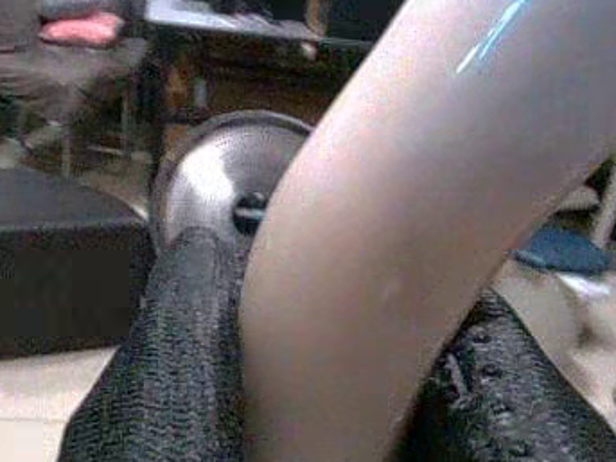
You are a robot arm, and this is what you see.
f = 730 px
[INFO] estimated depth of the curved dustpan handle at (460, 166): 6.5 cm.
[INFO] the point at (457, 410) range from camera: 6.7 cm.
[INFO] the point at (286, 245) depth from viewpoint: 7.1 cm.
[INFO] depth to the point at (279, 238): 7.2 cm.
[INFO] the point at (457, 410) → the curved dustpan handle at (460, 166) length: 2.2 cm.
